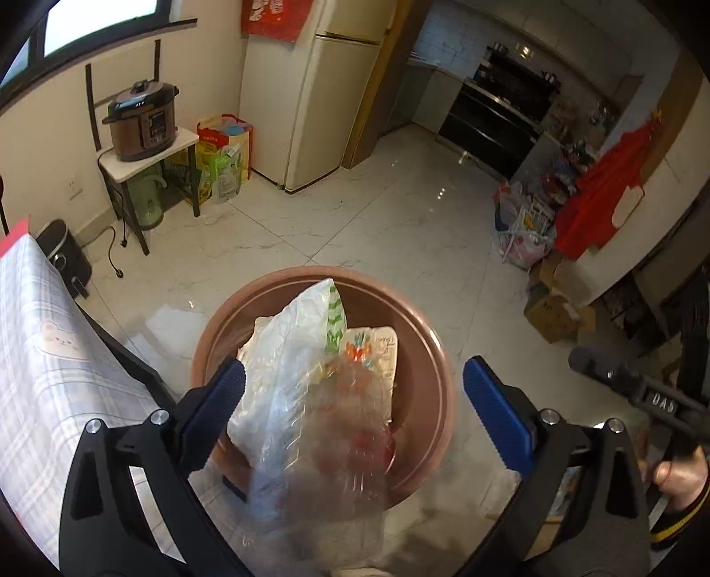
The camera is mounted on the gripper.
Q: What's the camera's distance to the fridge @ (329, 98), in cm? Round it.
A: About 107 centimetres.
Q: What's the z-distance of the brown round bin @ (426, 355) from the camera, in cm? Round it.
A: About 29 centimetres.
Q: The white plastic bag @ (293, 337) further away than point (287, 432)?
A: Yes.
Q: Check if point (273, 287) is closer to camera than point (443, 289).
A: Yes.
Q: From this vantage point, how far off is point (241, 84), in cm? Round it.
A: About 117 centimetres.
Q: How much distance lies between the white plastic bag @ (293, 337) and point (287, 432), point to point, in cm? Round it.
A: About 9 centimetres.
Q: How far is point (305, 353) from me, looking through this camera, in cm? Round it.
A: About 23 centimetres.
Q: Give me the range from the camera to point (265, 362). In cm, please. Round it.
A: About 23 centimetres.
